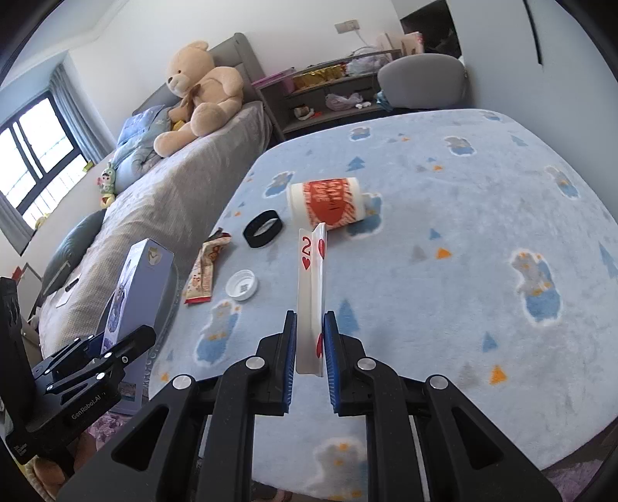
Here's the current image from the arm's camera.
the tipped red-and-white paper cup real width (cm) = 6
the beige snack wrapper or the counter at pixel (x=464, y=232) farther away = beige snack wrapper
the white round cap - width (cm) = 4
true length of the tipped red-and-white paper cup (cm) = 8
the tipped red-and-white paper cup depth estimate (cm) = 25
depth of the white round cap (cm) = 29
